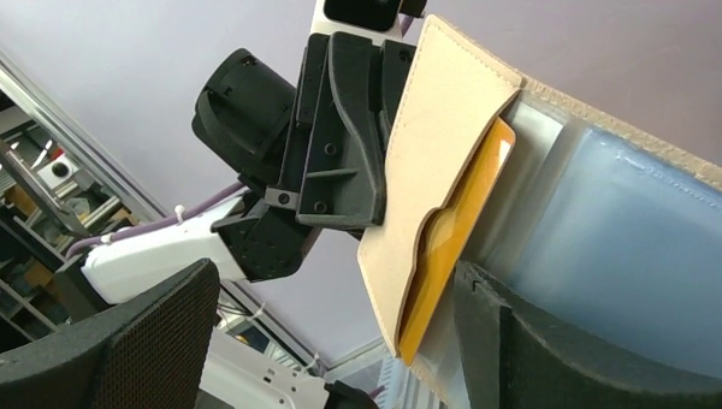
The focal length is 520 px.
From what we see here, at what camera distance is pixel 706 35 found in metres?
0.562

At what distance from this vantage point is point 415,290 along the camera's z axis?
0.160m

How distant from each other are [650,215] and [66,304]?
0.525m

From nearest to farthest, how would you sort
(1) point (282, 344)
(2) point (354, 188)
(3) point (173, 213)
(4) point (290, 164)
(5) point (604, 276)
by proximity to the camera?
1. (5) point (604, 276)
2. (2) point (354, 188)
3. (4) point (290, 164)
4. (3) point (173, 213)
5. (1) point (282, 344)

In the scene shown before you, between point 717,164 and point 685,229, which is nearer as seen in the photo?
point 685,229

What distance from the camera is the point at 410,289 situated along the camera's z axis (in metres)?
0.163

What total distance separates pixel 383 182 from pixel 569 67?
1.648ft

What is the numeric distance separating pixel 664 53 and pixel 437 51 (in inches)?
21.23

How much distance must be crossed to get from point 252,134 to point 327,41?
0.101 meters

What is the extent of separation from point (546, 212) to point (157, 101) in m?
0.747

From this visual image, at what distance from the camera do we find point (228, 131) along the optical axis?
350mm

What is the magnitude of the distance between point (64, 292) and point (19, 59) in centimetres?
49.3

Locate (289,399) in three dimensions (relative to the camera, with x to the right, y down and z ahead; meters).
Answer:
(-0.074, 0.201, 0.532)

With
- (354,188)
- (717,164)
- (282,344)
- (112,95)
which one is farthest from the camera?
(282,344)

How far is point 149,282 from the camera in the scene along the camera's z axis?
465 mm

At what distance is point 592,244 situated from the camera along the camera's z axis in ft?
0.368

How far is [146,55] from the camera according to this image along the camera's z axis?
730mm

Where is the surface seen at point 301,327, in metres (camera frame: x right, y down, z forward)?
(-0.108, 0.222, 0.935)

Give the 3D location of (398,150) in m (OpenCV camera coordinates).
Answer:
(0.013, -0.019, 0.184)

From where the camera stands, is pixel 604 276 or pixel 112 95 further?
pixel 112 95

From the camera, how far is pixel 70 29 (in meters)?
0.736

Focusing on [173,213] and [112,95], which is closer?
[112,95]

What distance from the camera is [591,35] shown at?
59.1 cm
